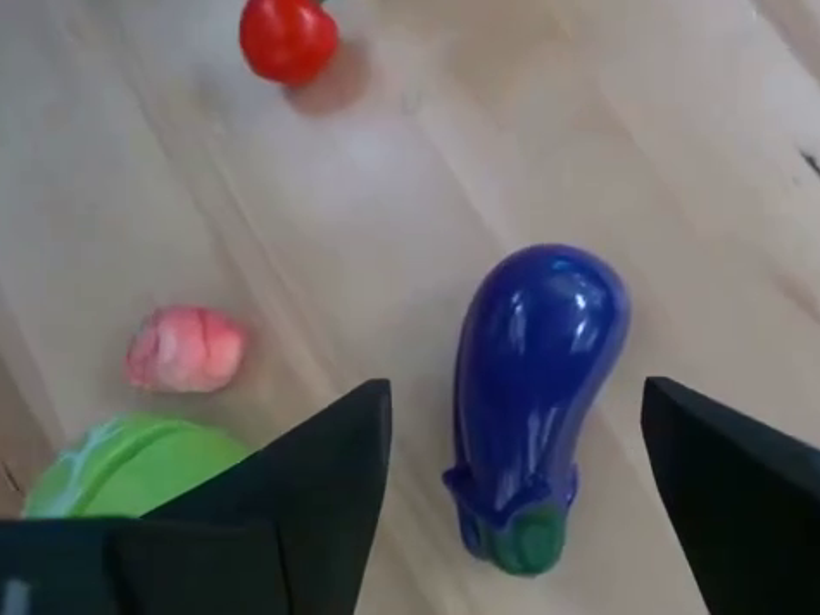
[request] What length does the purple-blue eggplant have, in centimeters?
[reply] 7.1 centimetres
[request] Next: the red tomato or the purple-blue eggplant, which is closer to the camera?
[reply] the purple-blue eggplant
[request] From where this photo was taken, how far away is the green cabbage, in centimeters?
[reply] 11.6 centimetres
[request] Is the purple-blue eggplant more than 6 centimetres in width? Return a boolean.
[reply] false
